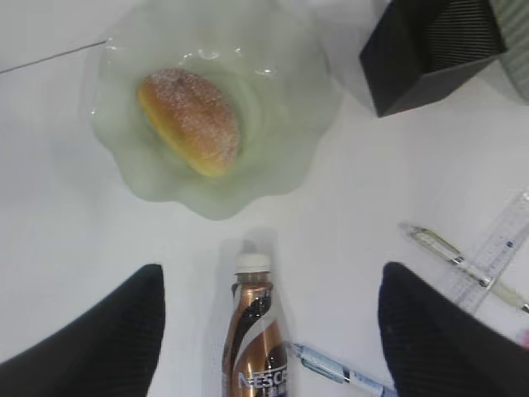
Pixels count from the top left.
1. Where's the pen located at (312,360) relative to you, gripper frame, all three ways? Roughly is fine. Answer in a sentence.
Getting the fingertips onto the pen located at (312,360) requires moving 4 centimeters to the right, 21 centimeters down and 19 centimeters forward.
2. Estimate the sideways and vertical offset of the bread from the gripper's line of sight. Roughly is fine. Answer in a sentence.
To face the bread head-on, the hand should translate 7 centimeters to the left and 1 centimeter up.
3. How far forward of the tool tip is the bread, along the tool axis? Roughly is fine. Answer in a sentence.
The fingertips would draw even with the bread after a forward move of 25 centimeters.
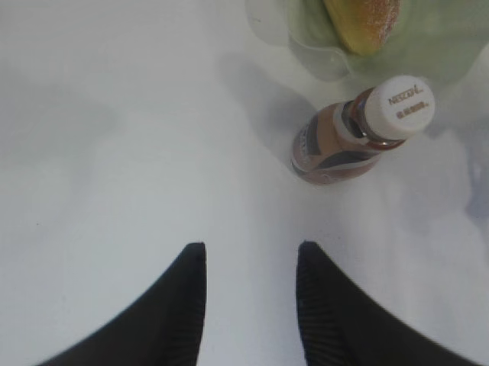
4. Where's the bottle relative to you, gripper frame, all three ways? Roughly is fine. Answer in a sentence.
Getting the fingertips onto the bottle requires moving 6 centimeters to the right, 0 centimeters up and 14 centimeters forward.
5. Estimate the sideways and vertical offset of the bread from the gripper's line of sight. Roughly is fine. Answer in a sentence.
To face the bread head-on, the hand should translate 10 centimeters to the right and 7 centimeters up.
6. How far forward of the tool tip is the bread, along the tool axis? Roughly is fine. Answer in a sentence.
The fingertips would draw even with the bread after a forward move of 25 centimeters.
